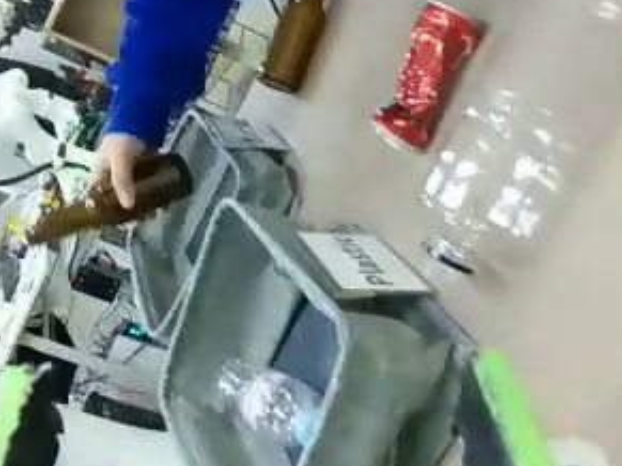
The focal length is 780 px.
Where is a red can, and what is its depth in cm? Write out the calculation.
Location: (426, 73)
Edges: (395, 139), (456, 14)
Apparent size = sqrt((456 - 395)^2 + (139 - 14)^2) = 139 px
Actual size ≈ 11.7 cm
Depth = focal length * actual size / apparent size = 780 * 11.7 / 139 = 65.7 cm
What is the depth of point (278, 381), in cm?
62.0
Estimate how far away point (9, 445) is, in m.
0.114
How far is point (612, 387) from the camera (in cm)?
38.0
